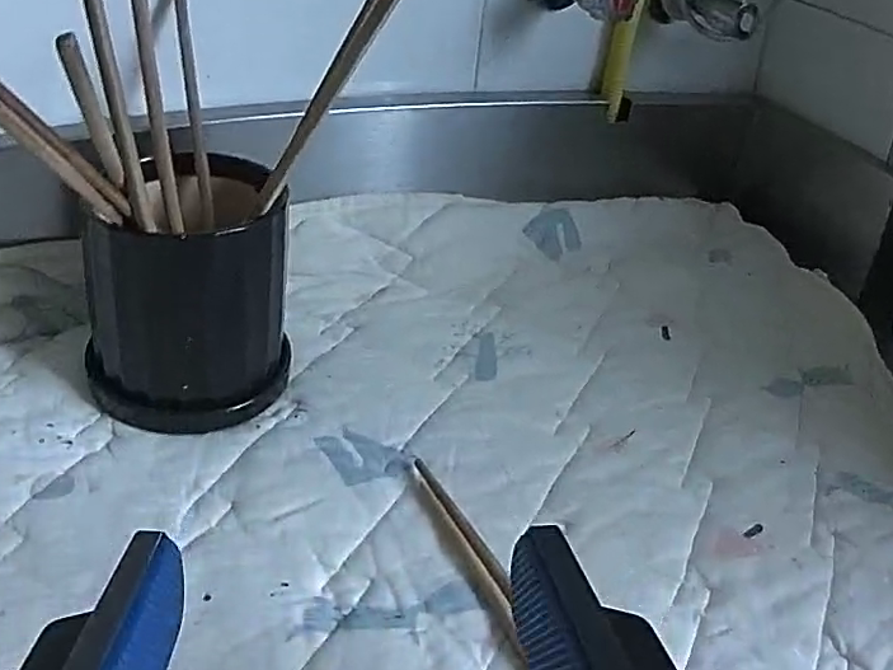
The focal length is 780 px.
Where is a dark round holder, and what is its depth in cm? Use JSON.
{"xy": [186, 348], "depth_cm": 36.7}
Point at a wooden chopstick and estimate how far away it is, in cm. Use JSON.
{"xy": [142, 40], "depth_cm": 37.7}
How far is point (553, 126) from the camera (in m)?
0.55
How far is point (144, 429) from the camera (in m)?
0.38
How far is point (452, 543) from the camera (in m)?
0.34
